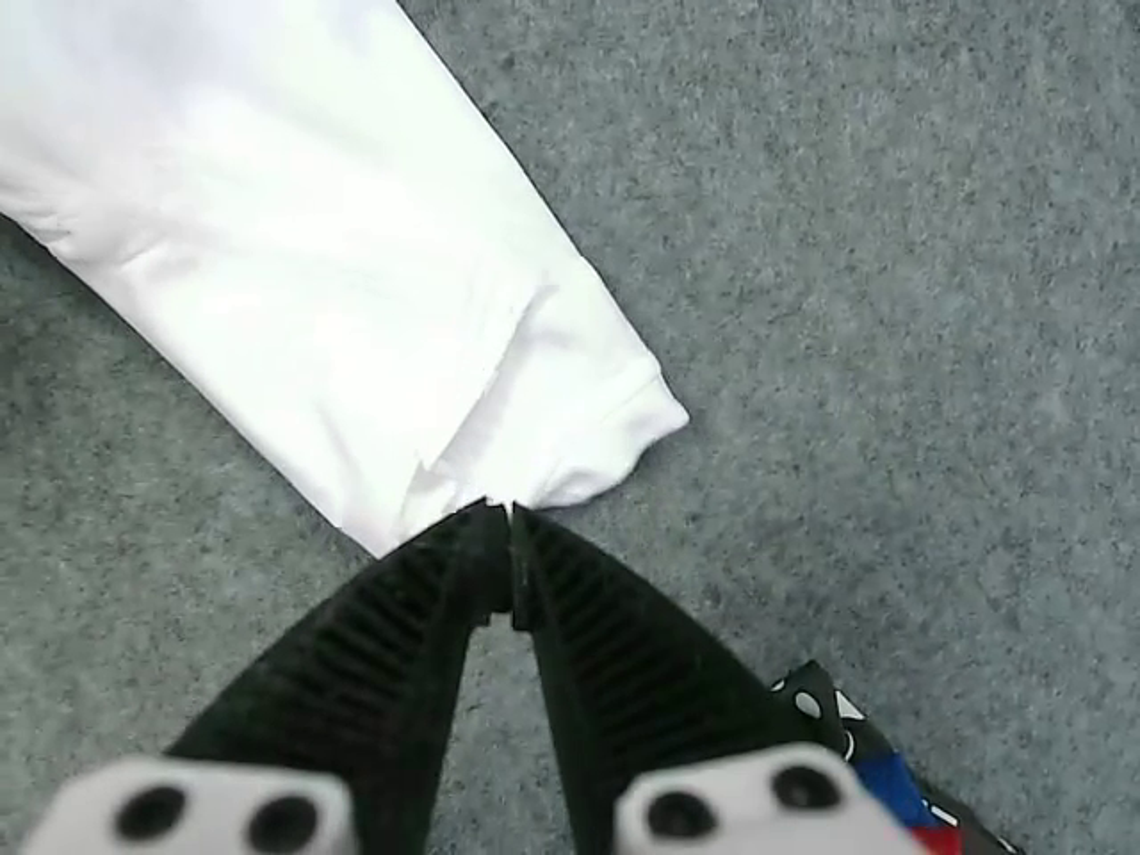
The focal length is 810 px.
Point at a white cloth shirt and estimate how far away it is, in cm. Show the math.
Location: (271, 177)
Edges: (187, 379), (459, 89)
Span in pixels = sqrt((459 - 187)**2 + (379 - 89)**2) = 398 px
Real span ~ 12.5 cm
Depth = focal length * real span / span in pixels = 810 * 12.5 / 398 = 25.4 cm
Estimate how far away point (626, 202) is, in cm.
27.8
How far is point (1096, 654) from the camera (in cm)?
34.1
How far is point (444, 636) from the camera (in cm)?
10.4
